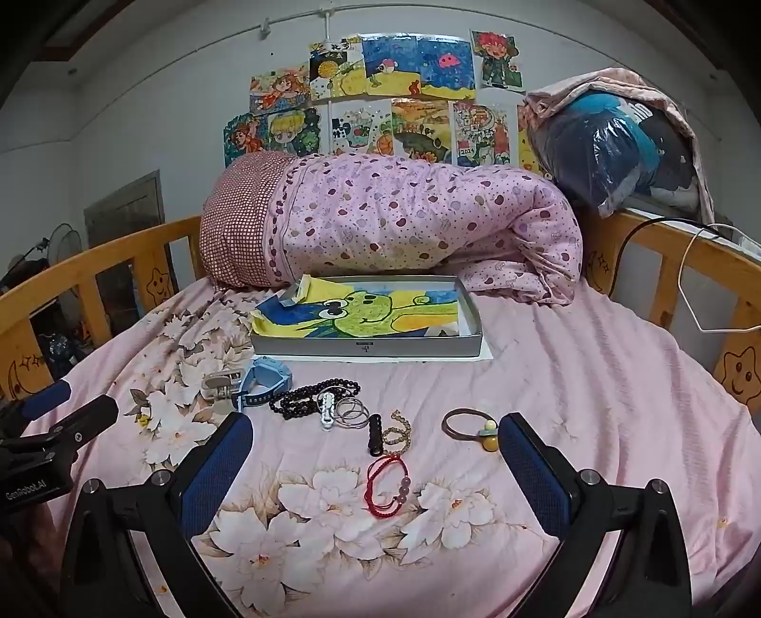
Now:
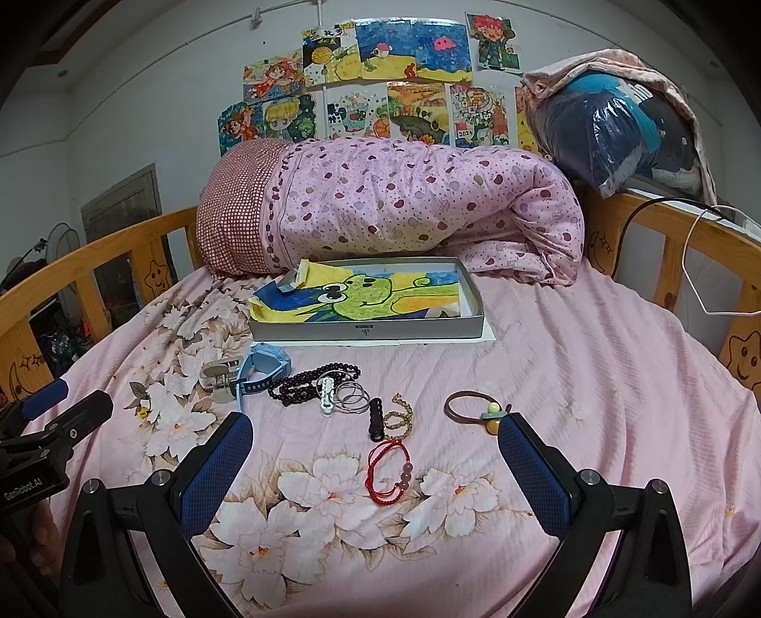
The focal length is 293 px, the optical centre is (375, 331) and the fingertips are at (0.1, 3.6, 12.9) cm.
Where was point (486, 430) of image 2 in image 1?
[482, 447]
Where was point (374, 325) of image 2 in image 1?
[374, 343]
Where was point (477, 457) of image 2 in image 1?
[473, 472]
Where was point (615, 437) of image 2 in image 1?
[608, 453]
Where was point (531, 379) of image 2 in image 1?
[526, 397]
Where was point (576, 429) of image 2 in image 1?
[569, 445]
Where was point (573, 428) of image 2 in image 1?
[567, 444]
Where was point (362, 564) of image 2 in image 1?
[360, 573]
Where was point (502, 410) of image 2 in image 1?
[497, 427]
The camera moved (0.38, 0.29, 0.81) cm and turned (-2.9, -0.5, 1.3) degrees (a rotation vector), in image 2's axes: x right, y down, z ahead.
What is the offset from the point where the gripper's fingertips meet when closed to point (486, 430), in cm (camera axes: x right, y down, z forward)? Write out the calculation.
Same point in image 1: (482, 447)
Lens distortion: too large to triangulate
Depth ≈ 24.9 cm
Right of the camera ≈ 10.4 cm
Down from the camera ≈ 9.3 cm
From the fingertips = (right, down, depth) - fingertips = (10.4, 9.3, 24.9) - (0.1, 3.6, 12.9) = (10.3, 5.7, 12.0) cm
Would the fingertips close on that exact spot? no
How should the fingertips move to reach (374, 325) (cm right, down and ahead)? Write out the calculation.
Same point in image 1: (374, 343)
Lens distortion: small
Without the rotation = (374, 343) rotated by (2.9, 0.5, -1.3) degrees = (377, 328)
Disparity in x = 377 - 374 = 3 px, too small to triangulate
Depth ≈ 39.3 cm
Right of the camera = (x - centre x) * depth / focal length = (374 - 375) * 39.3 / 293 = -0.1 cm
Down from the camera = (y - centre y) * depth / focal length = (325 - 331) * 39.3 / 293 = -0.8 cm
From the fingertips = (right, down, depth) - fingertips = (-0.1, -0.8, 39.3) - (0.1, 3.6, 12.9) = (-0.2, -4.4, 26.4) cm
Would the fingertips close on that exact spot? no
